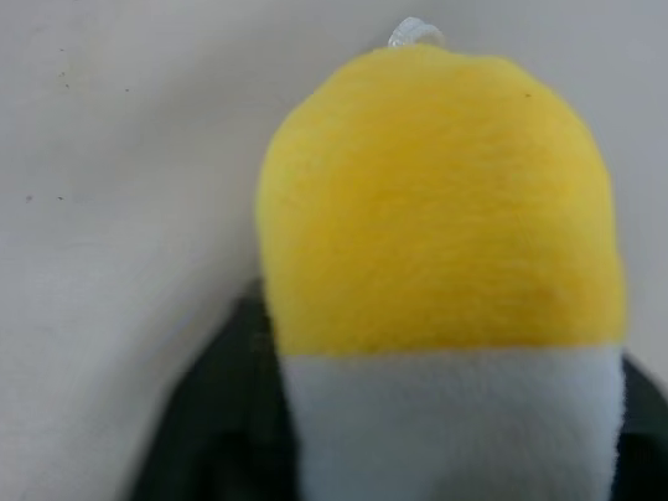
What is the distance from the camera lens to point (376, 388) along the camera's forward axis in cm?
5.9

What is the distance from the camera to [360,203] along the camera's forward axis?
0.062 meters

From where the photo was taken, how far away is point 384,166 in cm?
6.1

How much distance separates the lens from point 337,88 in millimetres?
72

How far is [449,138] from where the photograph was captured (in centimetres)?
6.1

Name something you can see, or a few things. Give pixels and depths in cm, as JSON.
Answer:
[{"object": "egg-shaped plush toy", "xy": [439, 207], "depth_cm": 6.0}]

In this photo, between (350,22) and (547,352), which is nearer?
(547,352)

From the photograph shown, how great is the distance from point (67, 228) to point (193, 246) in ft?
0.082

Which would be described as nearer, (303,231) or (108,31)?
(303,231)

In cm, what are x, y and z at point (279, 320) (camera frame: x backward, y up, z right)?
(-6.6, -0.9, -0.7)

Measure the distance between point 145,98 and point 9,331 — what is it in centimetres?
5.4

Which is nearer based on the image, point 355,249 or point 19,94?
point 355,249

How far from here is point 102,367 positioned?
0.095 metres

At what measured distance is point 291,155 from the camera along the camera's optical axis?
0.069 metres

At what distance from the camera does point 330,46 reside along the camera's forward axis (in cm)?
11.6

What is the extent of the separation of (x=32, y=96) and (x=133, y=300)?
4.9 cm

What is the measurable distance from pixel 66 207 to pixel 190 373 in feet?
0.189

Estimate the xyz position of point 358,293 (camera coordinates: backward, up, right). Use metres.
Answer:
(-0.061, -0.005, 0.003)
